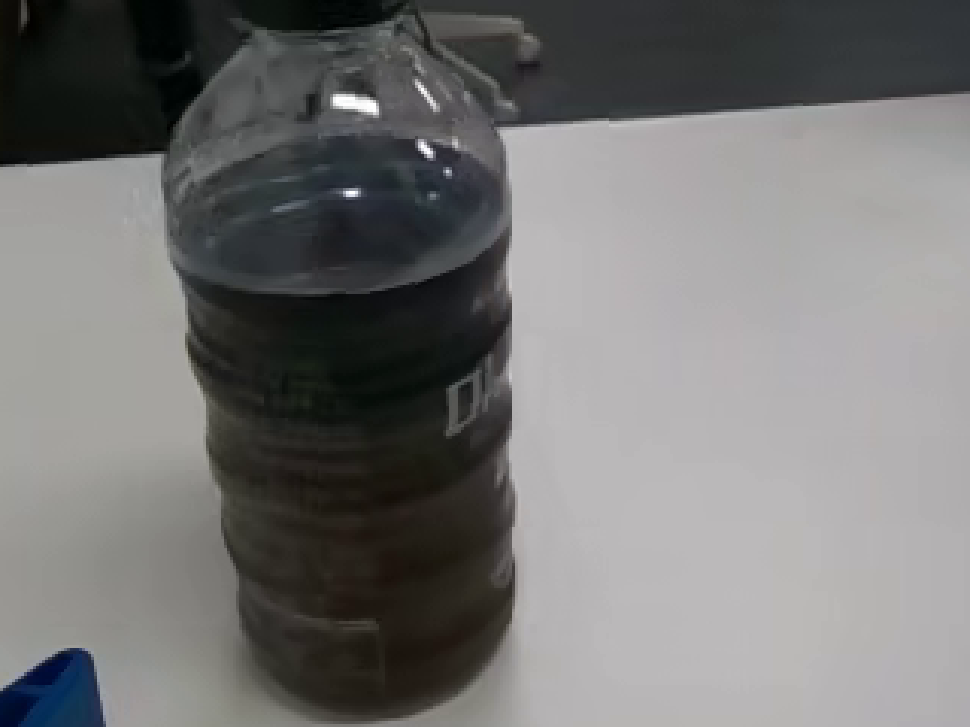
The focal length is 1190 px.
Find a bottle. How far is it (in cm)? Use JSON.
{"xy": [341, 243], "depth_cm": 21.2}
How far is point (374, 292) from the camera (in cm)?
21.6
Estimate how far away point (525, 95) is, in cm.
282.9
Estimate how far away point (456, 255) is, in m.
0.222
